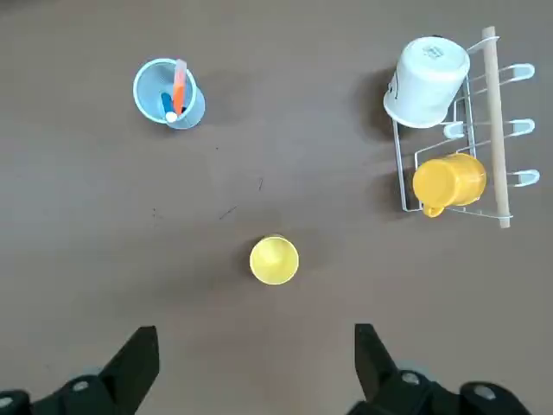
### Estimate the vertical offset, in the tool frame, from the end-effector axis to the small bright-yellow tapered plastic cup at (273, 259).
80 millimeters down

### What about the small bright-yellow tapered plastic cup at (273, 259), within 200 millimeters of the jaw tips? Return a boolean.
False

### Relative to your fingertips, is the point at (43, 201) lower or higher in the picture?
Higher

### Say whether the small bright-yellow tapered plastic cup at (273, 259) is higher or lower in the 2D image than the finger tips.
Higher

